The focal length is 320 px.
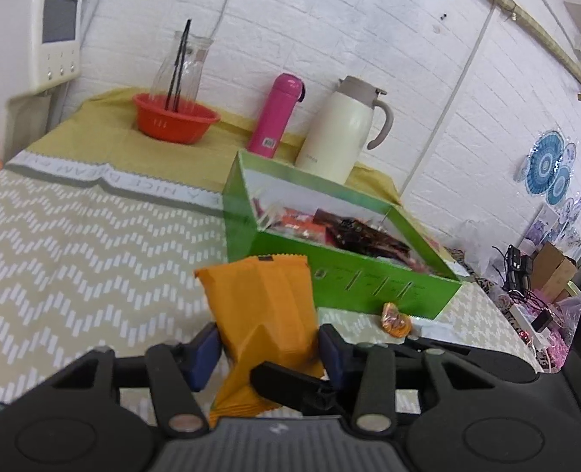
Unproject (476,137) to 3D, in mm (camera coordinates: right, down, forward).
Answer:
(621, -337, 908)

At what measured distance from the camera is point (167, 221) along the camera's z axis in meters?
0.338

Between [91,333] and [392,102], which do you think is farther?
[392,102]

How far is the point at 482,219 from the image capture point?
3.697 feet

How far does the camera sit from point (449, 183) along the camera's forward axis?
0.983 metres

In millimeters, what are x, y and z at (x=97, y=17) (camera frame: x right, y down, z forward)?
(-422, -497, 491)

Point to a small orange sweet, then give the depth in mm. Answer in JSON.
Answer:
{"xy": [396, 325], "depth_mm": 332}

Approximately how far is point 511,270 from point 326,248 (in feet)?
3.738

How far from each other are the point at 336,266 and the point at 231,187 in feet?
0.572

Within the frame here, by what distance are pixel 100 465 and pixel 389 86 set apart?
2.952 ft

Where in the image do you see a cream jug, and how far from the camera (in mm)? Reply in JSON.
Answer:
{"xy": [345, 134], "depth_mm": 690}

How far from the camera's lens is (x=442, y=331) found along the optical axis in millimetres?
339

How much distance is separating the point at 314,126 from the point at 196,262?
1.734 feet

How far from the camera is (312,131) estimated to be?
2.366 feet

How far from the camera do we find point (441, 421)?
0.176 feet

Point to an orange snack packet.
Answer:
(259, 302)

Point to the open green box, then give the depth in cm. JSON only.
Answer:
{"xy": [357, 276], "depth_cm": 30.8}

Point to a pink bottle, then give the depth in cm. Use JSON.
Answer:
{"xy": [276, 115], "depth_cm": 67.0}

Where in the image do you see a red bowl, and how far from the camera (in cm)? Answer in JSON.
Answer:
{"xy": [175, 117], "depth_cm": 51.0}

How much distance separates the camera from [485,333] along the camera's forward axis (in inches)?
17.25

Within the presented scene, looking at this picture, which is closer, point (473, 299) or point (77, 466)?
point (77, 466)

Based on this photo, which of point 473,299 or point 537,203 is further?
point 537,203

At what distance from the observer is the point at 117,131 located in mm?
501
